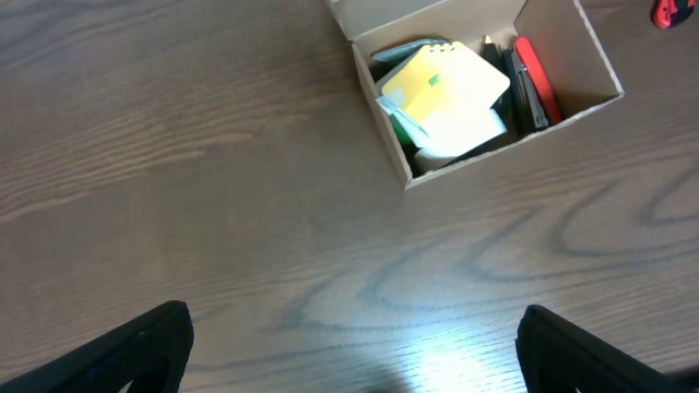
Relative to the gripper, is the box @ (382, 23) on the left?
Answer: nope
How far should the fingers shift up or down, in the wrist frame, to be in line with the box?
Answer: 73 mm up
How far ahead of the fingertips, along the approach axis, is the box?
Answer: approximately 281 mm
